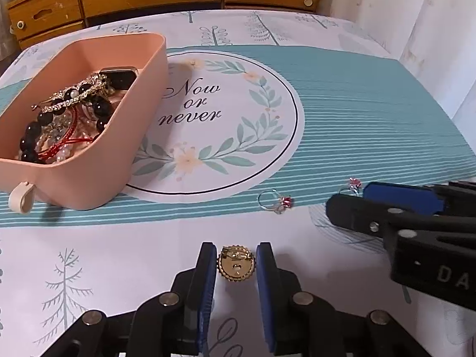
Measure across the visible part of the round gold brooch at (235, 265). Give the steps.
True size ≈ 1.9 cm
Edges: (235, 245), (235, 282)
Size in the image = 282 − 245 = 37 px
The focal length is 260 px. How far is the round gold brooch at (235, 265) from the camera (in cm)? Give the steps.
Depth = focal length × true size / size in the image = 260 × 1.9 / 37 = 13.4 cm
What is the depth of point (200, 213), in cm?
16.0
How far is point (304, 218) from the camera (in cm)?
16.2
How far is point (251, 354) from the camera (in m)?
0.113
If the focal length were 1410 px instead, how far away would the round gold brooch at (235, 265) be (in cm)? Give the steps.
Depth = focal length × true size / size in the image = 1410 × 1.9 / 37 = 72.4 cm
